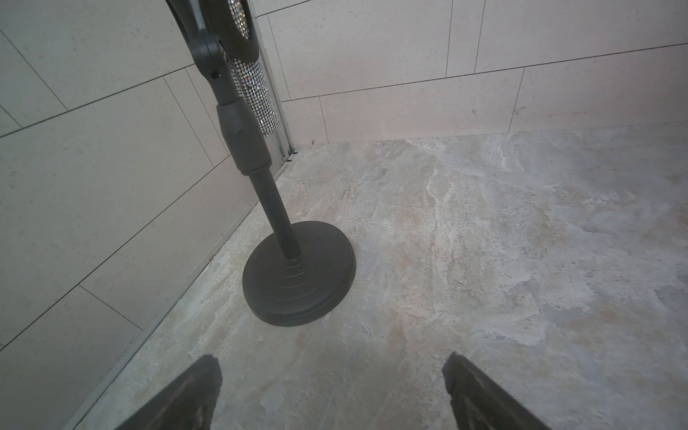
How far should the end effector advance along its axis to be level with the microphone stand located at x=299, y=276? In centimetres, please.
It's 11.1 centimeters.
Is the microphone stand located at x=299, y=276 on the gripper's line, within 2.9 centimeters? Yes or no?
no
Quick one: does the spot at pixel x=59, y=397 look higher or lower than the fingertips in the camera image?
The spot at pixel x=59, y=397 is lower in the camera image.
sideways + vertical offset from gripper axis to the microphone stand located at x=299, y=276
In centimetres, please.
It's 3.2 centimeters to the left and 4.9 centimeters down in the gripper's frame.
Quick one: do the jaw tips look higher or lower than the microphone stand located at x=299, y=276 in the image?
The jaw tips are lower in the image.
